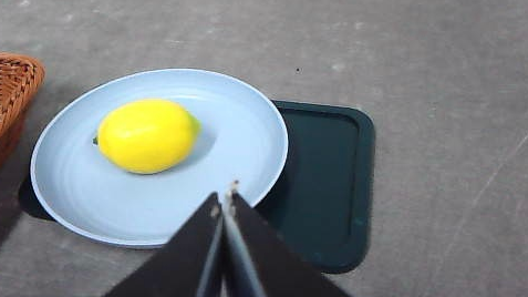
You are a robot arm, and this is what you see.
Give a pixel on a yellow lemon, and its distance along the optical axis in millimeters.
146,135, 363 mm
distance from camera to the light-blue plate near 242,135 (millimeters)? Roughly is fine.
419 mm
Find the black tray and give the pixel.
325,178
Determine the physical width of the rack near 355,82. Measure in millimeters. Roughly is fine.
I can't answer that: there isn't a rack in the photo.
